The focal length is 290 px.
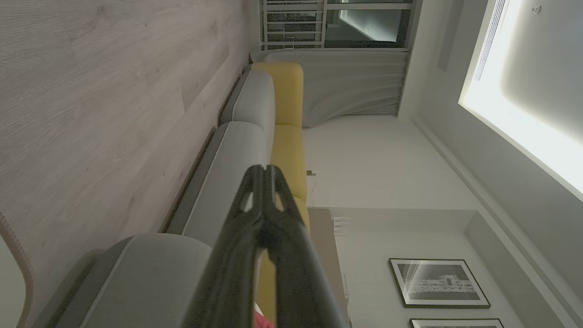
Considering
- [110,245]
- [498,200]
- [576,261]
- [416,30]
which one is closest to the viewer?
[110,245]

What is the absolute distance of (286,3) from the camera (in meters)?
3.724

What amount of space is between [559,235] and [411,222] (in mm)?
1102

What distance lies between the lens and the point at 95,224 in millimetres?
738

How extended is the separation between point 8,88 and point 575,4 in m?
3.648

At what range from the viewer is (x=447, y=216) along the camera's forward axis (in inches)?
113.85

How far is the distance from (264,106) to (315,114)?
1953 millimetres

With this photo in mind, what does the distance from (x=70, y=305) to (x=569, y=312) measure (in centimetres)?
289.6

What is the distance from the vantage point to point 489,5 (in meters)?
3.003

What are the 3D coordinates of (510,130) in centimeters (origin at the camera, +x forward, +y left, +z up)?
(295.2, -217.9, 34.2)

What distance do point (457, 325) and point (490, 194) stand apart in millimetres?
1433

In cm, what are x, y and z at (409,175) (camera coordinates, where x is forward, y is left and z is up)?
(324.8, -127.3, -11.7)

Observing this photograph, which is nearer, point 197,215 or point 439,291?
point 197,215

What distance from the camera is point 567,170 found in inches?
93.92

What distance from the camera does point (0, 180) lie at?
0.460m

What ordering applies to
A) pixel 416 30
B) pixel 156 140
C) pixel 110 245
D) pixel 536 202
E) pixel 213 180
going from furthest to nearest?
pixel 416 30, pixel 536 202, pixel 213 180, pixel 156 140, pixel 110 245

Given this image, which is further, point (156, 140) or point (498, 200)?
point (498, 200)

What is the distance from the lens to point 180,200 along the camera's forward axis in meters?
1.358

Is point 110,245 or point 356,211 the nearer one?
point 110,245

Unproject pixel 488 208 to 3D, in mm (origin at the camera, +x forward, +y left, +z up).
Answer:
(2899, -1888, -423)

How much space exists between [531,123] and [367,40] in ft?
7.427

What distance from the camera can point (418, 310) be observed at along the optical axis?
91.35 inches

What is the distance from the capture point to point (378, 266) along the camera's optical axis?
2610mm
